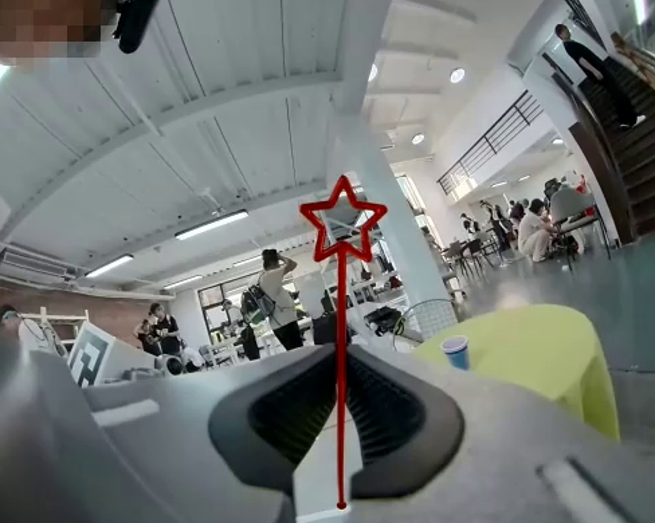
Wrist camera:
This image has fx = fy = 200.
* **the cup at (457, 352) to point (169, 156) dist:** 8.9 feet
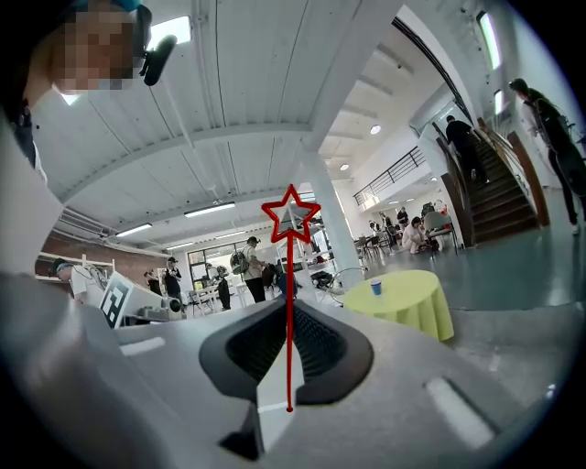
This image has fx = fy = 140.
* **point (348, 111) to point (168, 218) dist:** 24.9 feet
